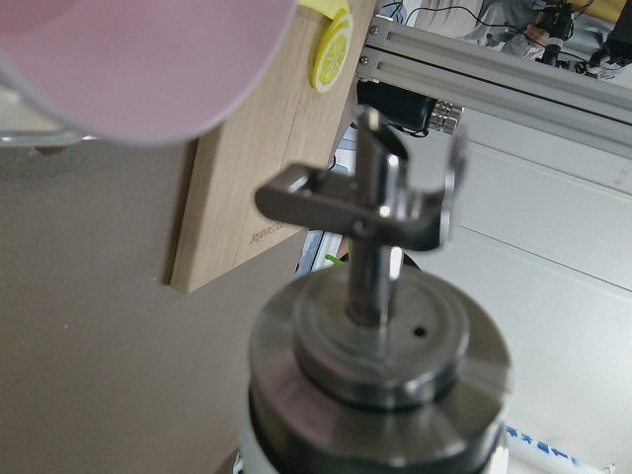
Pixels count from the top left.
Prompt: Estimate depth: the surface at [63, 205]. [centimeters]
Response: About 21.9 centimeters.

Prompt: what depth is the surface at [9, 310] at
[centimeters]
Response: It's 21.4 centimeters away.

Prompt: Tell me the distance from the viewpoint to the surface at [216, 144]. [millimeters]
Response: Approximately 297 millimeters.

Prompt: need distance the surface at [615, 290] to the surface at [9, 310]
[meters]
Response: I get 2.539 meters.

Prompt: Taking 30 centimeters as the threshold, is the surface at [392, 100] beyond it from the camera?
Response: yes

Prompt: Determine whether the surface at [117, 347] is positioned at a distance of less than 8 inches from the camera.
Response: no

